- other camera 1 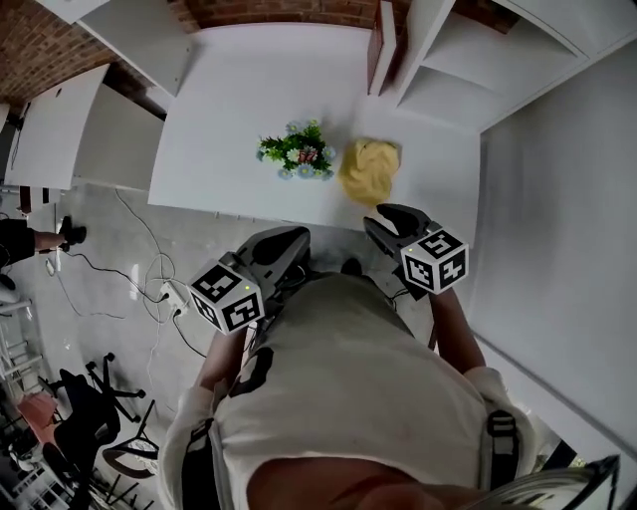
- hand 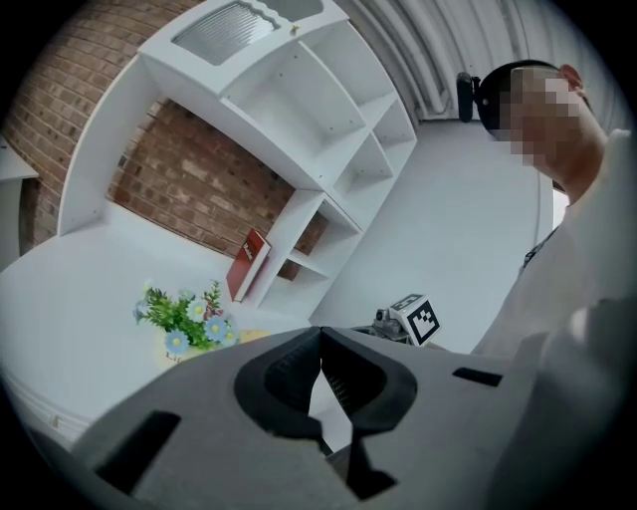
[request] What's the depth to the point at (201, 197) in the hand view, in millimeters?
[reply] 515 millimetres from the camera.
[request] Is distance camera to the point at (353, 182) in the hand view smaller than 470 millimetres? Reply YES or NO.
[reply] NO
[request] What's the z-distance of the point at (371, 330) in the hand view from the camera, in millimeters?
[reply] 243 millimetres.
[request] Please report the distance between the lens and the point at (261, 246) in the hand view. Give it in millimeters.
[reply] Depth: 485 millimetres.
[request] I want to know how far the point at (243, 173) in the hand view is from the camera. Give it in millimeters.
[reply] About 575 millimetres from the camera.
